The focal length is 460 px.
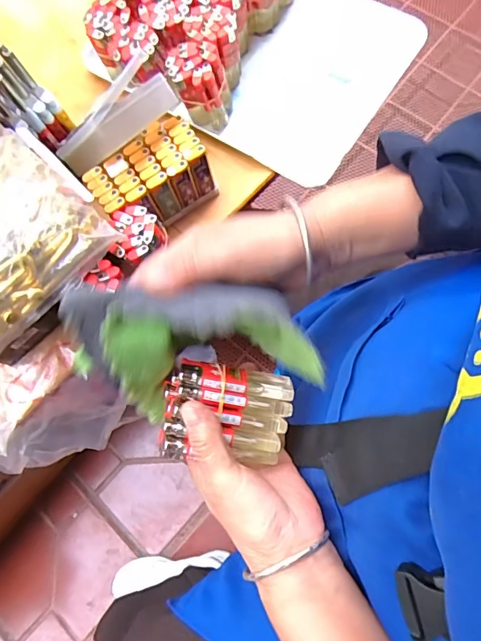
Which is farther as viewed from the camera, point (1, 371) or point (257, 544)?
point (1, 371)

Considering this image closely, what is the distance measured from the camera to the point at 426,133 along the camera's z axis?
1137mm

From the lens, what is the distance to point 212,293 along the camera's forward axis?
10.71 inches

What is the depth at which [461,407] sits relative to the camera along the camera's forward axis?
185 mm

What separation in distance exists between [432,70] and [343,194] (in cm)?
112.9

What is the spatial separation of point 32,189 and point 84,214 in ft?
0.157

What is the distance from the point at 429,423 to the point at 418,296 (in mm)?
117

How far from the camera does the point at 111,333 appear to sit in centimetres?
27.3

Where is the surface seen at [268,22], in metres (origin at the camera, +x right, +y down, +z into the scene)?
(0.036, -0.379, 0.580)

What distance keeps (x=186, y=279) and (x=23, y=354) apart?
1.096 ft

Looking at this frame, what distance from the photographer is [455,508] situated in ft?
0.574

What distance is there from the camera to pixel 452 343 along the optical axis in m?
0.271

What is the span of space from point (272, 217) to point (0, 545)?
1021 mm

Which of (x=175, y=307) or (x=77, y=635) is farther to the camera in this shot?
(x=77, y=635)

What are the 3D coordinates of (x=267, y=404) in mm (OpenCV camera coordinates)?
(18, 57, 308)

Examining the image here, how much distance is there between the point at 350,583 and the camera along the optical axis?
11.05 inches

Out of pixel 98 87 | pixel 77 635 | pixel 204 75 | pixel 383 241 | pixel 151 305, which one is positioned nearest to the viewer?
pixel 151 305

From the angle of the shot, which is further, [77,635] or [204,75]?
[77,635]

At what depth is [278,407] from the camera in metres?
0.311

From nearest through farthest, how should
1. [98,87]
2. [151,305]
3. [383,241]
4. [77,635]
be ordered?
[151,305] → [383,241] → [98,87] → [77,635]

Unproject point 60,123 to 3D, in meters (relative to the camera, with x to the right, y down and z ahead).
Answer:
(-0.210, -0.230, 0.531)

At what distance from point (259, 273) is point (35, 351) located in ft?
1.125

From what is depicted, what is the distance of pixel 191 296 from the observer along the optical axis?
0.877 feet
